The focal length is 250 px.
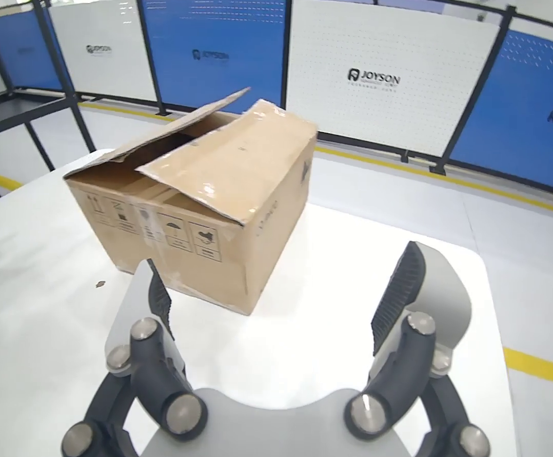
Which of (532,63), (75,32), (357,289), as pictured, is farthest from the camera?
(75,32)

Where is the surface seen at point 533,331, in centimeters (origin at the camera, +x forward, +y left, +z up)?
(98.9, -114.5, -46.0)

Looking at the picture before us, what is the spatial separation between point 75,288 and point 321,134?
2.370m

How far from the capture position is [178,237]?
0.291m

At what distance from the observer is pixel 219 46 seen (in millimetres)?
2305

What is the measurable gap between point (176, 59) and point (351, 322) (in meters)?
3.071

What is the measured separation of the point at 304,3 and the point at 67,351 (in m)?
2.491

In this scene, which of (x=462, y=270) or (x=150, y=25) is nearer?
(x=462, y=270)

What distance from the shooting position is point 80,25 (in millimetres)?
2508

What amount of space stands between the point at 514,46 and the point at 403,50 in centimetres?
72.8

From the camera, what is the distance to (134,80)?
274.1 centimetres

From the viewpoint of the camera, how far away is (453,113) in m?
1.875

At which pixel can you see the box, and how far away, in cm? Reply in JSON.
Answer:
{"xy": [203, 194], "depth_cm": 24.8}

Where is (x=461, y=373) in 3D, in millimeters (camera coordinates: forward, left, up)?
(287, -231, -182)

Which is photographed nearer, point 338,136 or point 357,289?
point 357,289

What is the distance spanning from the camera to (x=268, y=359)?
300 millimetres

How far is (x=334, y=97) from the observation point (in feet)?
7.162

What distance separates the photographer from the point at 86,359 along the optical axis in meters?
0.294
